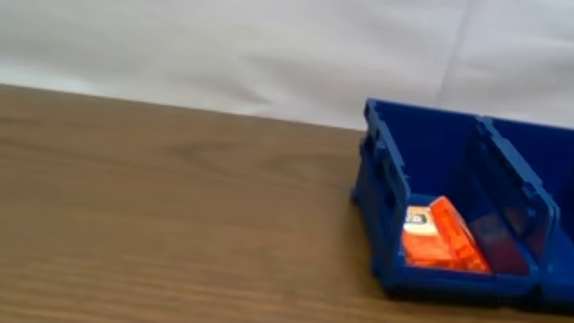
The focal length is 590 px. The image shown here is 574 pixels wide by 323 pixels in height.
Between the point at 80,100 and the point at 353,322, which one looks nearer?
the point at 353,322

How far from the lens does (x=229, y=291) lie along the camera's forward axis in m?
0.371

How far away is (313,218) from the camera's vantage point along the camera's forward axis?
465 millimetres

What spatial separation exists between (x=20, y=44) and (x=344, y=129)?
1.075ft

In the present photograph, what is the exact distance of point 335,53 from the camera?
579mm

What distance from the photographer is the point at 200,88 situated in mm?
595

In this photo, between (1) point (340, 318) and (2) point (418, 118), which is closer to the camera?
(1) point (340, 318)

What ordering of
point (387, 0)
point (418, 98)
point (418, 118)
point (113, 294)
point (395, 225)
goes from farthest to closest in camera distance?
point (418, 98) > point (387, 0) > point (418, 118) > point (395, 225) > point (113, 294)

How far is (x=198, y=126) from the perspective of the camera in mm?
583

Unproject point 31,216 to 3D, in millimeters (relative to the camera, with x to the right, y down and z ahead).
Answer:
(-179, 39, 408)

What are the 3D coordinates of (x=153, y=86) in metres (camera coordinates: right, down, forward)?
(-0.133, -0.074, 0.593)

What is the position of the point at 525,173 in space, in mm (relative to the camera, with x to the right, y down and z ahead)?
(161, 8, 399)

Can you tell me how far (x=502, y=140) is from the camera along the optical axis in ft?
1.452

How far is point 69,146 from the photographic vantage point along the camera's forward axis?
19.88 inches

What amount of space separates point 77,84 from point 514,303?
448mm

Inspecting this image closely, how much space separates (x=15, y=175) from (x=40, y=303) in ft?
0.504

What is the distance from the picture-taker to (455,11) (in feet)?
1.849

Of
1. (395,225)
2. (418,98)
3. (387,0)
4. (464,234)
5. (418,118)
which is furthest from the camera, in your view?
(418,98)

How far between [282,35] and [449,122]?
18.3 centimetres

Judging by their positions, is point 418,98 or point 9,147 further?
point 418,98

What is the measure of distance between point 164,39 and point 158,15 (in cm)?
2.2

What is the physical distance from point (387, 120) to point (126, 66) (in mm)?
265

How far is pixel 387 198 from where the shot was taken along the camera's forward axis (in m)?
0.403
